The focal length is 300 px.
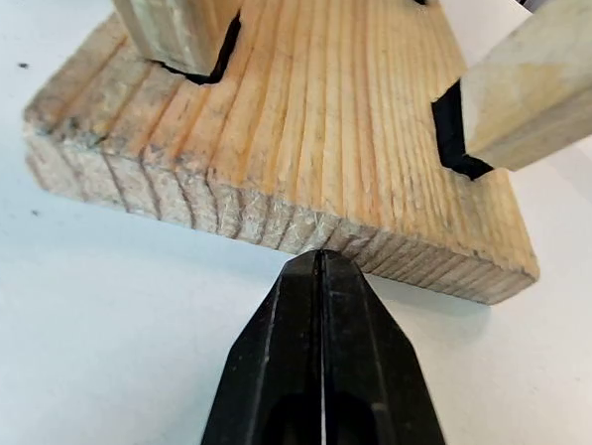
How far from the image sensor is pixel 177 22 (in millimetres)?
78

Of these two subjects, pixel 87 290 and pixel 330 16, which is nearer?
pixel 87 290

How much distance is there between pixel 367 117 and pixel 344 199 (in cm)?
4.1

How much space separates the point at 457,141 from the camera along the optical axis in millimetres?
107

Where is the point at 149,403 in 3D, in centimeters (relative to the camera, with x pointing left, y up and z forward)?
(3.5, -4.4, 7.2)

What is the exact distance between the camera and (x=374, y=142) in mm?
104

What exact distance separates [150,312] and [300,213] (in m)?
0.048

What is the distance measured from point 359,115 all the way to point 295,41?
40 mm

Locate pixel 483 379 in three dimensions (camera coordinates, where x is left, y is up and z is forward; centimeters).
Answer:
(-6.4, -5.4, 9.7)

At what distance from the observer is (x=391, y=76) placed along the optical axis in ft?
0.427

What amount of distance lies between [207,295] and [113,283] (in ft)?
0.080

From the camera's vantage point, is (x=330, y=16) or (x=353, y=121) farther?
(x=330, y=16)

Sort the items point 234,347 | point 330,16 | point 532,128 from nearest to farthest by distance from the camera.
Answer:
1. point 234,347
2. point 532,128
3. point 330,16

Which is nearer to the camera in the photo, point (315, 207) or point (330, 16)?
point (315, 207)

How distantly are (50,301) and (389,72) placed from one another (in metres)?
0.143

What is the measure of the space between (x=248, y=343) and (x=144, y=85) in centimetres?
7.3

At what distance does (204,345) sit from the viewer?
8.1cm

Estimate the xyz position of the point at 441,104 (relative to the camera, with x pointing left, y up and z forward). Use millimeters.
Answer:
(-58, 47, 121)

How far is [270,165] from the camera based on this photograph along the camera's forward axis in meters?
0.084

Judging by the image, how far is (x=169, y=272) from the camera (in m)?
0.087

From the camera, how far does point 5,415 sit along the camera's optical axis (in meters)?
0.064

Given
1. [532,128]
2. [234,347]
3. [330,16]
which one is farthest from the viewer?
[330,16]

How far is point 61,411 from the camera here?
0.067m
